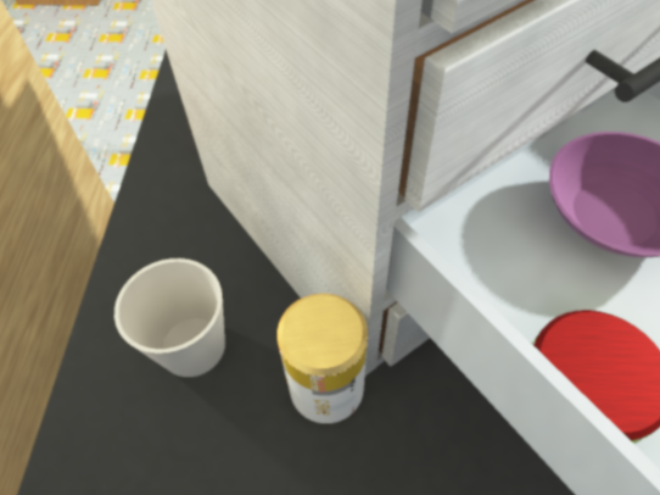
Prompt: please estimate depth for the spot at (580, 340)
[A] 61.4 cm [B] 19.4 cm [C] 34.5 cm
Response: C

Prompt: Report the point-to-point distance between the bowl at (631, 194) and the can at (324, 356).
[A] 12.9 cm [B] 28.3 cm
Response: B

Prompt: Estimate, in the real 3D scene, the distance from the spot at (166, 246) to the cup at (174, 316).
[A] 18.7 cm [B] 9.6 cm
Response: B

Prompt: I need to know which is nearer the camera, the spot at (642, 406) or the bowl at (631, 194).
[A] the spot at (642, 406) [B] the bowl at (631, 194)
Response: A

